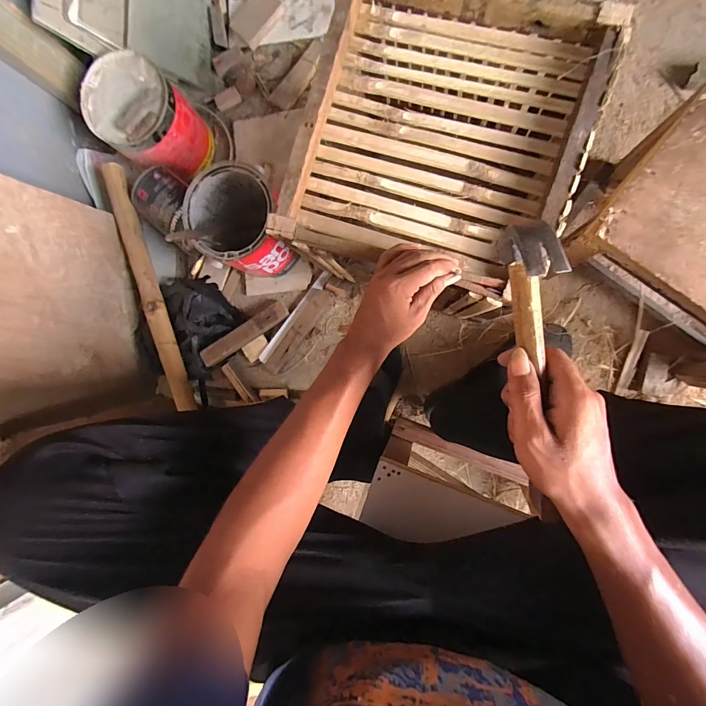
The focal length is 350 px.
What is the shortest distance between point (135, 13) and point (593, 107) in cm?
78.6

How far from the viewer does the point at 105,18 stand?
0.61m

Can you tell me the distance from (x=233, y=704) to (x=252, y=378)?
1.786 ft

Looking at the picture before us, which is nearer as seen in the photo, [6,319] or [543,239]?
[543,239]

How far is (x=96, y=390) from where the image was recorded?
643mm

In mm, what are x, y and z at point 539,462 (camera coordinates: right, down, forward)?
(139, 81, 261)

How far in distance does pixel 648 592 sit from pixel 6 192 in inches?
33.38

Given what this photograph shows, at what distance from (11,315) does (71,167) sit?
363 millimetres

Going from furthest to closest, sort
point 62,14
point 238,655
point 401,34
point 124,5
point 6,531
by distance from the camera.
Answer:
1. point 124,5
2. point 62,14
3. point 401,34
4. point 6,531
5. point 238,655

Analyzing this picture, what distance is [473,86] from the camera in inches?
16.28

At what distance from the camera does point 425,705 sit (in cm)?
23.5

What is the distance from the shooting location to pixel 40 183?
0.65 m

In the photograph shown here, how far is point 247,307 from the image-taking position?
72.5cm

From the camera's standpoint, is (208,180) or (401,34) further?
(208,180)

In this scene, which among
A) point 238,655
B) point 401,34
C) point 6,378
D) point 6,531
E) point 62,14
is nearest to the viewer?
point 238,655

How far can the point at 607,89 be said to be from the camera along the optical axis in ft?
1.20

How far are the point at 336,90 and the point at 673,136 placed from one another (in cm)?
39.3

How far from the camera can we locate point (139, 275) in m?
0.66

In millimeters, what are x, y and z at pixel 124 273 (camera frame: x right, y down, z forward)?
(-444, -155, 684)

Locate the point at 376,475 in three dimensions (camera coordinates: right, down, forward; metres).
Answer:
(0.033, 0.174, 0.499)

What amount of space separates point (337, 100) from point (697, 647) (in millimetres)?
609

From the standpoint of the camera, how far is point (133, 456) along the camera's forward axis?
0.33 metres

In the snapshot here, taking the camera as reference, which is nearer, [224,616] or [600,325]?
[224,616]
